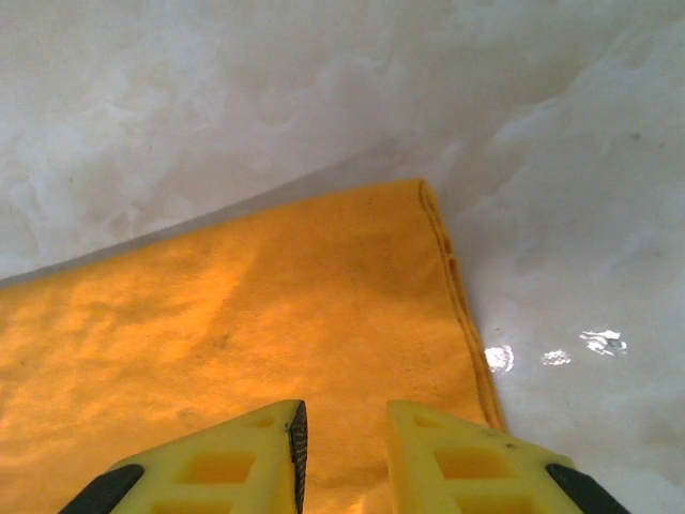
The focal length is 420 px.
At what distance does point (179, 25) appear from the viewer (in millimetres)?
126

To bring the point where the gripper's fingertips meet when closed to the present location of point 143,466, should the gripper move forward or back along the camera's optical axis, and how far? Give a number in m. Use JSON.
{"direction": "back", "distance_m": 0.030}

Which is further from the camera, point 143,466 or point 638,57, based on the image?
point 638,57

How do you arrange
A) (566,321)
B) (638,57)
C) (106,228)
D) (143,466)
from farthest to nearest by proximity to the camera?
(106,228) > (566,321) > (638,57) > (143,466)

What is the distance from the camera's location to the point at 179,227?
0.144 m

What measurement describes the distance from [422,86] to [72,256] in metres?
0.138

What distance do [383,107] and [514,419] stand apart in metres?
0.106

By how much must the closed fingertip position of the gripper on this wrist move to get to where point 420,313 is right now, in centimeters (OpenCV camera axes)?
(2.3, -1.9, 3.7)

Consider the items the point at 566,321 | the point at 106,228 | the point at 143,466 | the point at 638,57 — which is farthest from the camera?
the point at 106,228

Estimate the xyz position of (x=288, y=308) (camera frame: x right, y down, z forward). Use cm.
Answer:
(-1.8, 1.6, 14.1)

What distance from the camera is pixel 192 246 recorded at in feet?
0.464

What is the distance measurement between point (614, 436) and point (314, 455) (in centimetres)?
10.0

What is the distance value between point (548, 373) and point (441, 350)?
3.4cm

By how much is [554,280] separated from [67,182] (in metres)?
0.165

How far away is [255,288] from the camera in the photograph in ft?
0.463

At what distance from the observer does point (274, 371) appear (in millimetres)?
149

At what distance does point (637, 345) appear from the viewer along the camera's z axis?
0.122m

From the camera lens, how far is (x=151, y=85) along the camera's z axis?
13.2 cm

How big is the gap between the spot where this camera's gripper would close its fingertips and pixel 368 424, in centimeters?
5.5

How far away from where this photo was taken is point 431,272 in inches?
4.99

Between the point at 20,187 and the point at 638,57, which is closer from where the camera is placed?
the point at 638,57

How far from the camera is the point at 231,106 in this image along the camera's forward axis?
0.129 m

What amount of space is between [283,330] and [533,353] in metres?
0.081

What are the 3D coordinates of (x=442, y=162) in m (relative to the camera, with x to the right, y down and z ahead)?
(0.029, -0.028, 0.120)

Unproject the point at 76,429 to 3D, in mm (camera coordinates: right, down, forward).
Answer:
(-114, 72, 178)

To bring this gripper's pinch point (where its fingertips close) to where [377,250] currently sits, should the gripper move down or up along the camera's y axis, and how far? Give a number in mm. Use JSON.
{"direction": "up", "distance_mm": 39}
